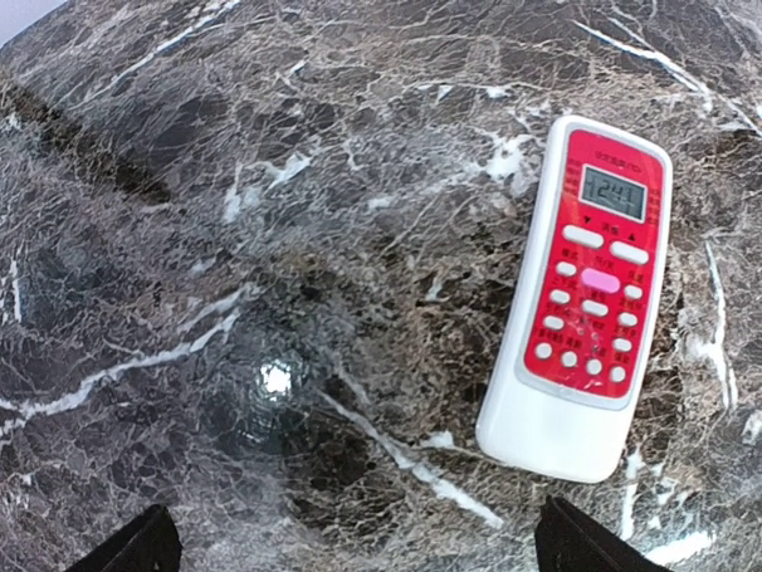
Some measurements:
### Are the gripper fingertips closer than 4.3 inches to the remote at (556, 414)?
Yes

